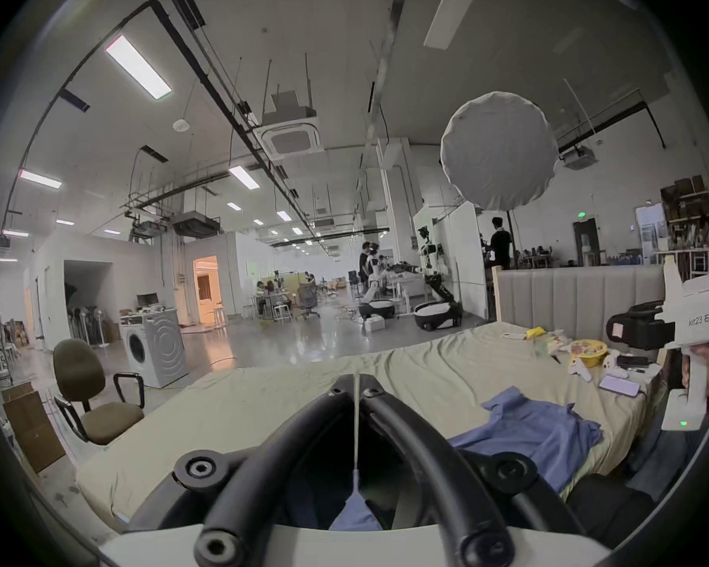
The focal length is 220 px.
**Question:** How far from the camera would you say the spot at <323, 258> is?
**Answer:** Around 7810 millimetres.

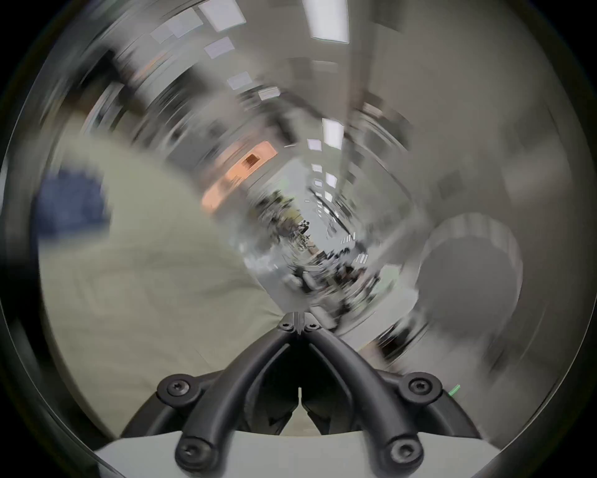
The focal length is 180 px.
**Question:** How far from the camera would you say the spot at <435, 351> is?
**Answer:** Around 818 millimetres.

